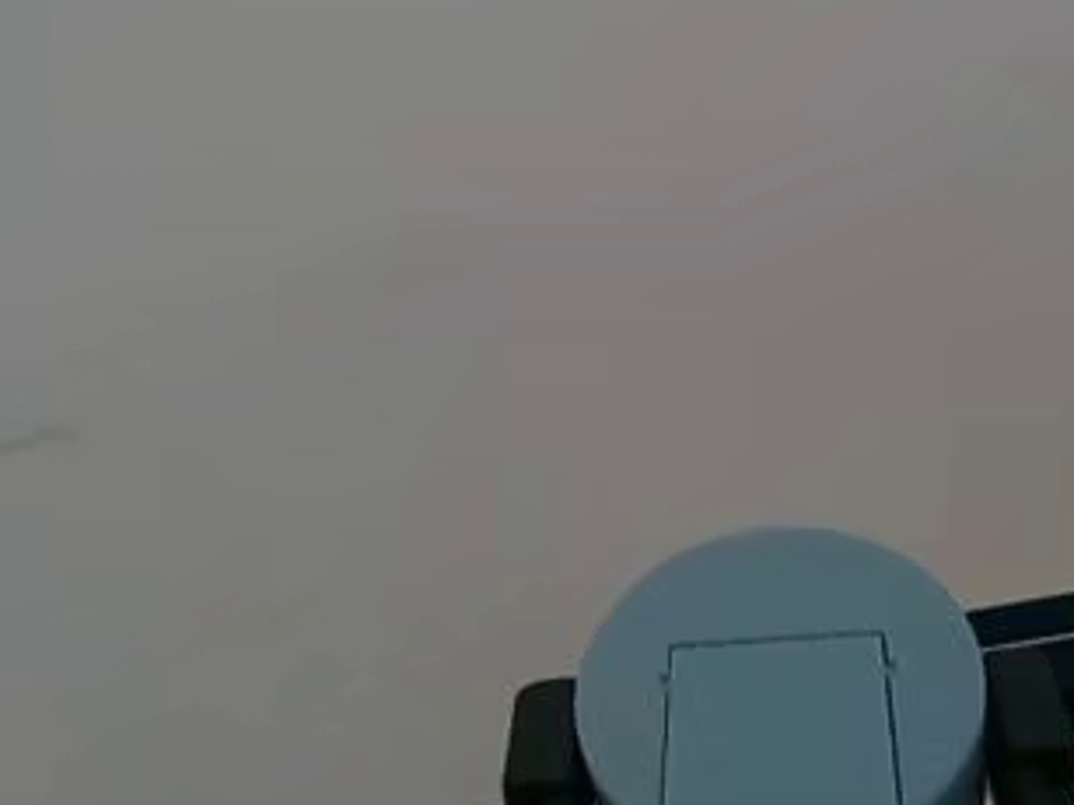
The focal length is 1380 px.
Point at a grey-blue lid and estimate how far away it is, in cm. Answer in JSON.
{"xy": [781, 691], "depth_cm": 17.6}
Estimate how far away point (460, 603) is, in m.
0.42
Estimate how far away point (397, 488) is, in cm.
41.1
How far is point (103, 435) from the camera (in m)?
0.37
